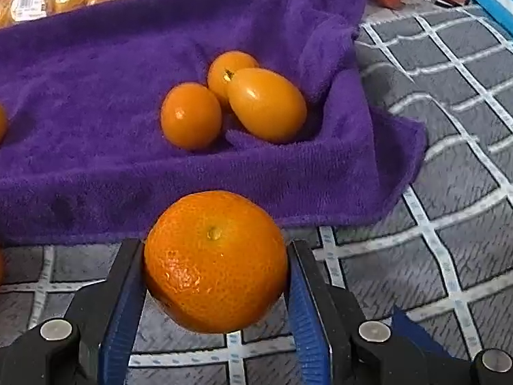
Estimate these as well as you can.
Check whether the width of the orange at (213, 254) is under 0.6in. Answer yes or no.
No.

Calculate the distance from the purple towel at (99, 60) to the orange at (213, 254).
Around 9.9in.

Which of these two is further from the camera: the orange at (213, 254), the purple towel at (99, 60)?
The purple towel.

